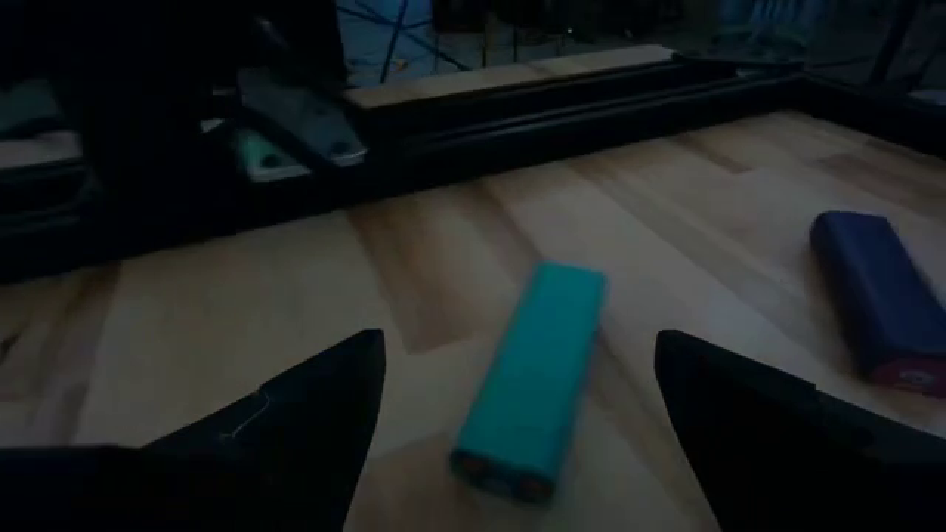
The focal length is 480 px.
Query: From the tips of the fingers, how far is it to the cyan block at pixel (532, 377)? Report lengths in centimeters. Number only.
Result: 1.9
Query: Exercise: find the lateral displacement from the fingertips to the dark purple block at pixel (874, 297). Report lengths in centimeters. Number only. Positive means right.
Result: +11.1
